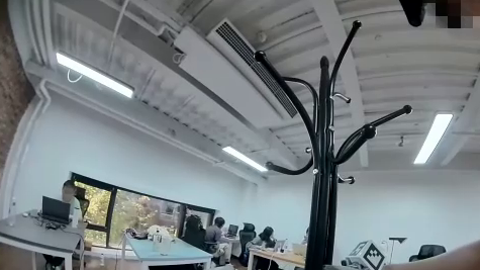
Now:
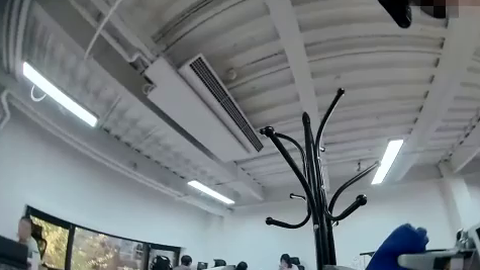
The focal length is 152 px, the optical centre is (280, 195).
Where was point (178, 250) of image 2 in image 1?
[212, 212]
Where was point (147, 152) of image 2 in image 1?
[184, 120]
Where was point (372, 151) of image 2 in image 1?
[418, 126]
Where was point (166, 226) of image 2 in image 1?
[203, 189]
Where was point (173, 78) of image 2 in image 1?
[201, 45]
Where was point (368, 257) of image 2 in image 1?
[397, 243]
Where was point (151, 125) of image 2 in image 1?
[186, 94]
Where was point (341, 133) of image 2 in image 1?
[383, 102]
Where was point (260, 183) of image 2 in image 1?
[294, 153]
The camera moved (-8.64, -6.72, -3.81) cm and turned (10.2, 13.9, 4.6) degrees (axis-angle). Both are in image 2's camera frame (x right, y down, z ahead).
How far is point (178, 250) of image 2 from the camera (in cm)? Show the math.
Same point in image 1: (212, 212)
Lens distortion: too large to triangulate
Depth by eye ≈ 333.1 cm
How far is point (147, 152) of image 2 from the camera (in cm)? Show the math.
Same point in image 1: (184, 120)
Lens distortion: too large to triangulate
Depth by eye ≈ 238.9 cm
